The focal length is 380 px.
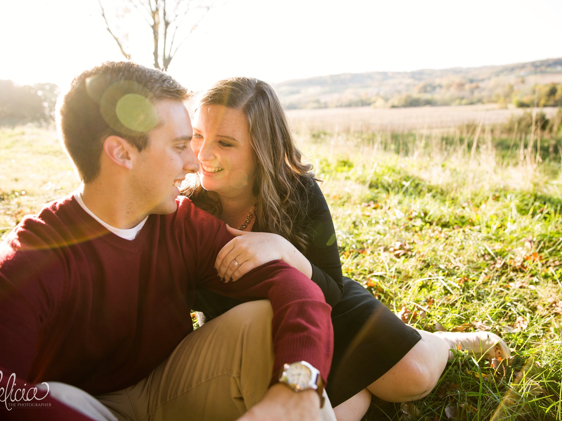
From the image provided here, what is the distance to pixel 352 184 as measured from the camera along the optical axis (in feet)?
21.5

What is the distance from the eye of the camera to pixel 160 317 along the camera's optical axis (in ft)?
6.10

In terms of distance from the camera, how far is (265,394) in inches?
52.9

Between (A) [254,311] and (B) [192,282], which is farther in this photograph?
(B) [192,282]

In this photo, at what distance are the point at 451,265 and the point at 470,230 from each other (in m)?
1.01

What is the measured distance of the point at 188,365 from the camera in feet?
5.56

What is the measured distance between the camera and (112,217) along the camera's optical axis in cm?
173

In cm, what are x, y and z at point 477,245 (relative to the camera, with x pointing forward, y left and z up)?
(416, -217, -39)

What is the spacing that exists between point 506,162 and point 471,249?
16.1 ft

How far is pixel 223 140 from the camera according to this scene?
2.34 m

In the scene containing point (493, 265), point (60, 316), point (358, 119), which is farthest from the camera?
point (358, 119)

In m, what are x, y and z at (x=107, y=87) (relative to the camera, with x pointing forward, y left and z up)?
(1.72, 0.78, 0.55)

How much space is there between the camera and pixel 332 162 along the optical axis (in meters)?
8.22

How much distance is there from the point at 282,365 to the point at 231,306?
92cm

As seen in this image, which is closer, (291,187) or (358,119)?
(291,187)

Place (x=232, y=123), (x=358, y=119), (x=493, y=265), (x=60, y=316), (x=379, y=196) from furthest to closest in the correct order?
(x=358, y=119), (x=379, y=196), (x=493, y=265), (x=232, y=123), (x=60, y=316)

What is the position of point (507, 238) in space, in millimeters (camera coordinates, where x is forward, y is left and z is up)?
(4293, -2581, -323)

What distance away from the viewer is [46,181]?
300 inches

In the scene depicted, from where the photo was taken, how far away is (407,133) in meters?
16.2

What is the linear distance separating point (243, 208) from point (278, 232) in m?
0.36

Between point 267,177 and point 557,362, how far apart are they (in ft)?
7.68

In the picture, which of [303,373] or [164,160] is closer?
[303,373]

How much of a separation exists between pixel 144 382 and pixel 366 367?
1216mm
